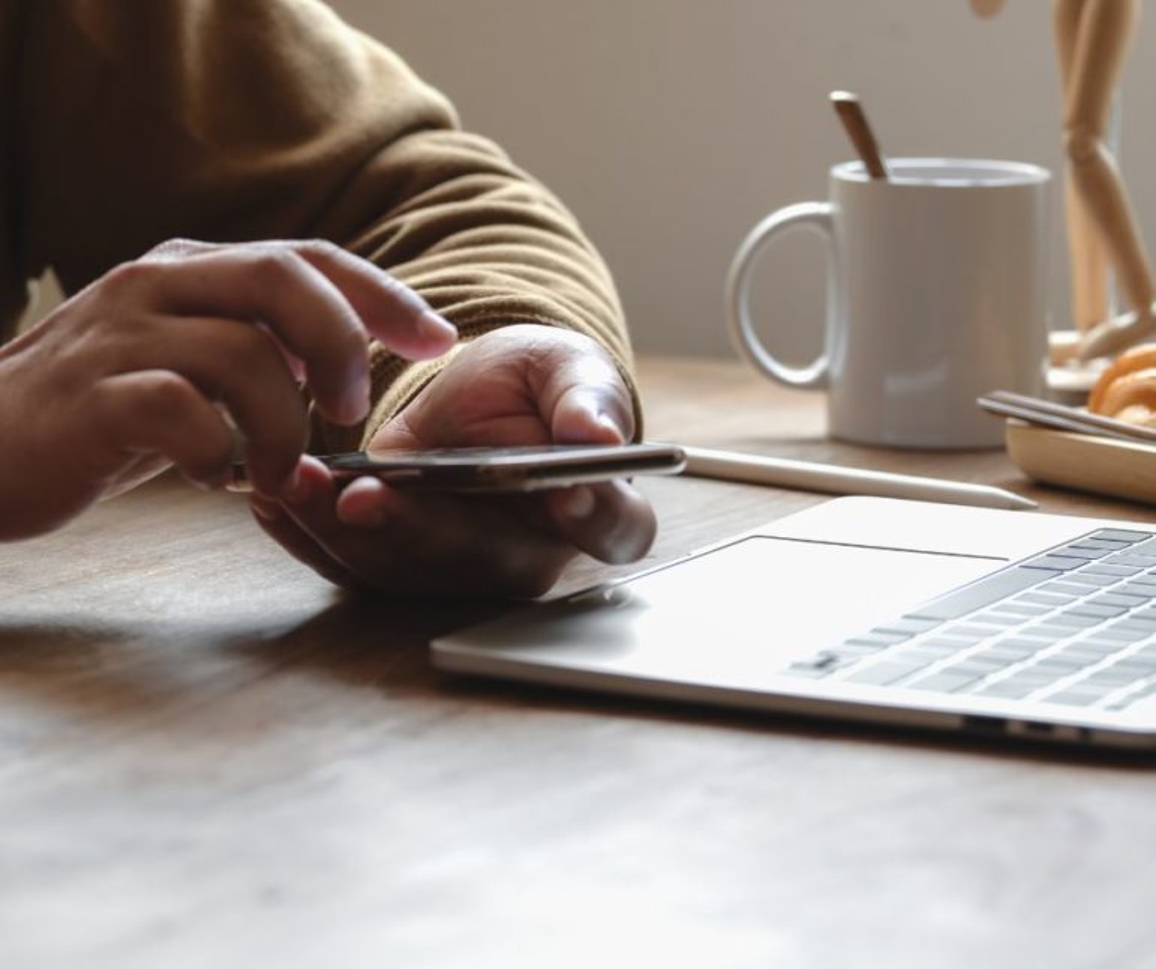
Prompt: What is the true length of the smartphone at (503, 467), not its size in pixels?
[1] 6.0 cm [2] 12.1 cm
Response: [2] 12.1 cm

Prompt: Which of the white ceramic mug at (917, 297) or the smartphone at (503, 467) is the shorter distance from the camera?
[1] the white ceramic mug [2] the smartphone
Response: [2] the smartphone

